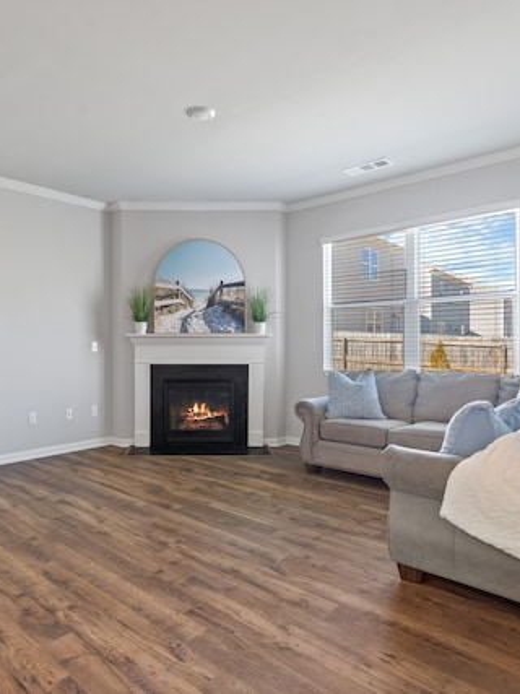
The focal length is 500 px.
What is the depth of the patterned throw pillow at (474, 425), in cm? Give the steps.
Endpoints: (439, 451), (497, 412)
Real size ≈ 31.8 cm
Size in pixels = √((497 - 439)² + (451 - 412)²) = 70 px
Distance = focal length · real size / size in pixels = 500 · 31.8 / 70 = 227.1 cm
